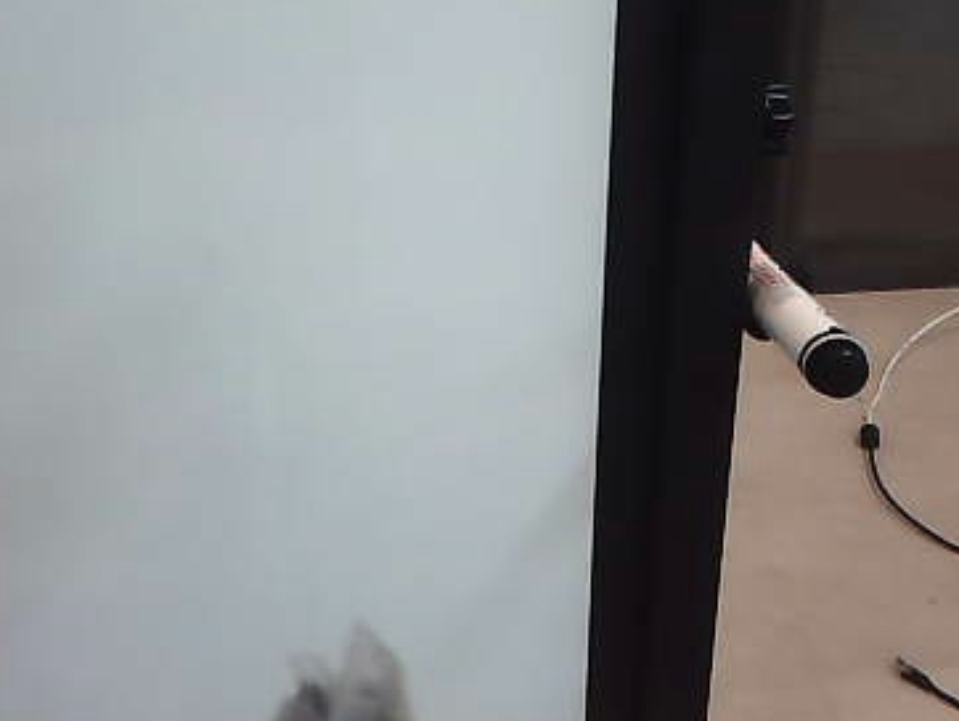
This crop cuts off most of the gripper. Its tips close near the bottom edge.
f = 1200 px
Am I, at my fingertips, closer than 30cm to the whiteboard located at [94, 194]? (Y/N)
Y
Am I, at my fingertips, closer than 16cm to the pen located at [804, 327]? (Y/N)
N
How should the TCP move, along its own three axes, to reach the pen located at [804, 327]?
9.2cm to the right / 9.2cm down / 18.2cm forward
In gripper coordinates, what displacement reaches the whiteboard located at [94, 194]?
8.7cm to the left / 7.0cm down / 20.6cm forward
